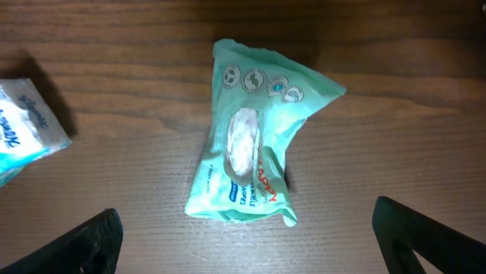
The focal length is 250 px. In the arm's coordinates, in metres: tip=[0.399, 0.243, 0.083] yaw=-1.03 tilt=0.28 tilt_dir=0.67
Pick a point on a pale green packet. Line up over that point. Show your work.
Pale green packet: pixel (263, 83)
Going straight down, the gripper lands at: (244, 182)
Offset right in the picture ≈ 0.011 m
Offset up in the picture ≈ 0.057 m
Picture right, in the arm's axes = (cos(yaw), sin(yaw)) = (cos(-1.03), sin(-1.03)) = (0.515, -0.857)
Picture up, in the arm's axes = (-sin(yaw), cos(yaw)) = (0.857, 0.515)
Move = offset right × picture right + offset up × picture up = 0.011 × (0.515, -0.857) + 0.057 × (0.857, 0.515) = (0.055, 0.020) m
Goal = tip + move = (0.399, 0.243) + (0.055, 0.020) = (0.454, 0.263) m
Length of the move = √(0.055² + 0.020²) = 0.059 m
Lined up to begin with (within 0.02 m)? 0.059 ≥ 0.02, so no
